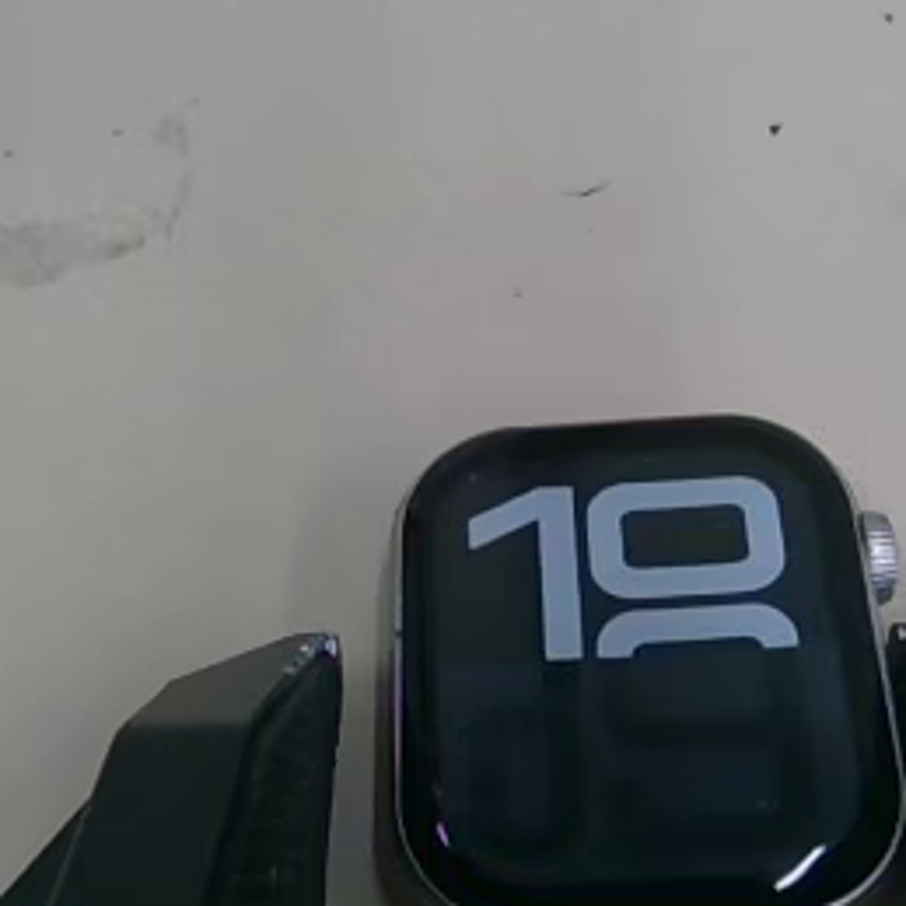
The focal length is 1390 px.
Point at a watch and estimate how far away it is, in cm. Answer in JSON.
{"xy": [641, 711], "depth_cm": 9.3}
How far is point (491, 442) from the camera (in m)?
0.104
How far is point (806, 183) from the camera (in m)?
0.138
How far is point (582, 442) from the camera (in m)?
0.103
